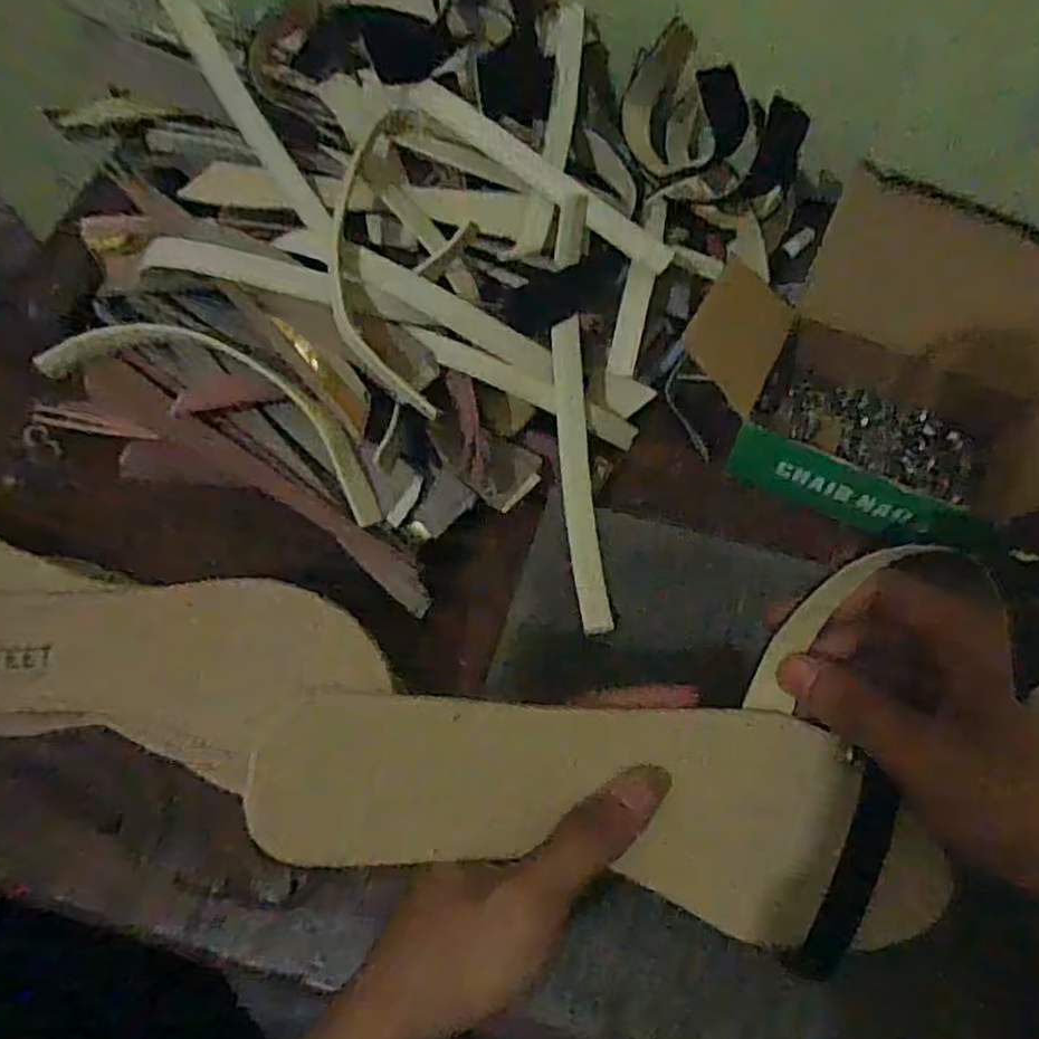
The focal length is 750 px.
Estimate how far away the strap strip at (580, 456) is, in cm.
33.8
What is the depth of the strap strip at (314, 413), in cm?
33.6
